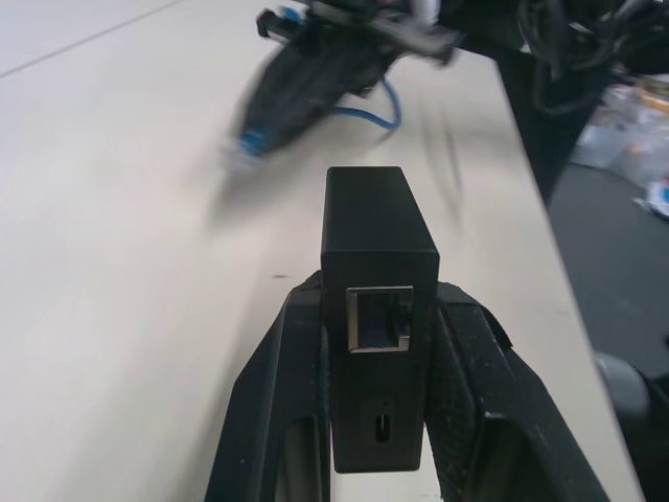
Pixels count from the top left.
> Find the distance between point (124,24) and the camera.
14.5 inches
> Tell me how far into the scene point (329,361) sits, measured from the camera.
3.0 inches
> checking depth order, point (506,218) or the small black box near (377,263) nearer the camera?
the small black box near (377,263)
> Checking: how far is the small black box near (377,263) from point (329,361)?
0.8 inches
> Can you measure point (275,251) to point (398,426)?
5.5 inches
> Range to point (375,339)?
2.9 inches
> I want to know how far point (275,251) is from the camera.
8.2 inches
